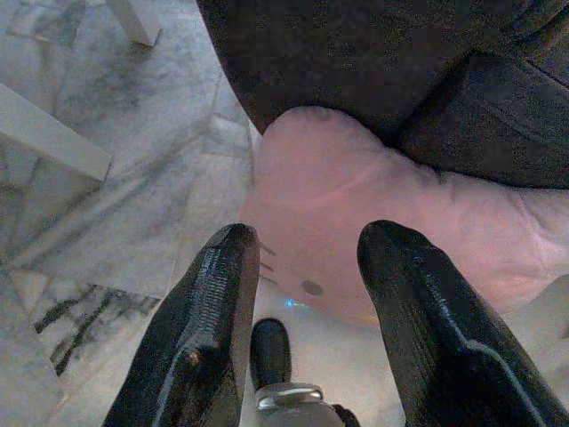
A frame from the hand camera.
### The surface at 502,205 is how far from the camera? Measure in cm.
roughly 38.7 cm

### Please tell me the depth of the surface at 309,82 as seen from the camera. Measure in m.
roughly 0.343 m

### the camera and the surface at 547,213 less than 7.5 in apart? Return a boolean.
false

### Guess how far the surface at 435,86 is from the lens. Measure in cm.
roughly 30.9 cm

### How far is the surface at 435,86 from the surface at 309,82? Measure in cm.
roughly 11.3 cm

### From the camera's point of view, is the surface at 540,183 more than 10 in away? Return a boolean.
true

